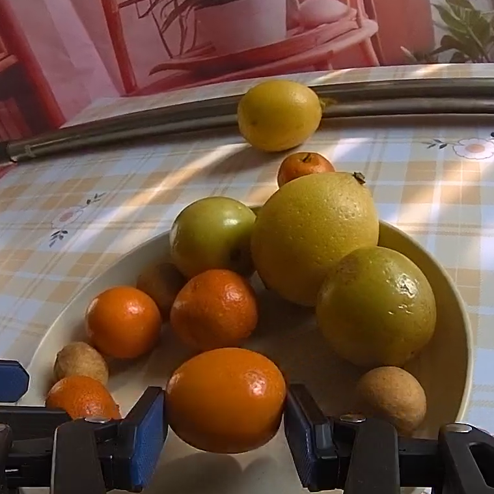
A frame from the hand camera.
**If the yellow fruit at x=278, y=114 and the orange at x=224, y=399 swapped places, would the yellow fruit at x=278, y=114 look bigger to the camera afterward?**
yes

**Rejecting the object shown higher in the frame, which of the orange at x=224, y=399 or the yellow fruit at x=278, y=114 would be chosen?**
the orange

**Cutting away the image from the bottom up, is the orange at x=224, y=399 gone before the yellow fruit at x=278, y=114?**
yes

